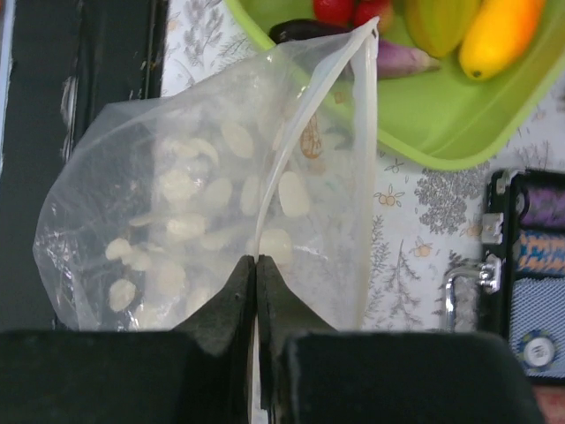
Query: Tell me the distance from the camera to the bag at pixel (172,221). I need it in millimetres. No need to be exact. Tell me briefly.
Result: Its depth is about 344 millimetres.
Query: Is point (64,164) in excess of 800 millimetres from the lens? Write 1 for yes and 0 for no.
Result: 0
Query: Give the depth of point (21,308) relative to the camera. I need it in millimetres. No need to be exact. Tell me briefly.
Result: 323 millimetres from the camera.
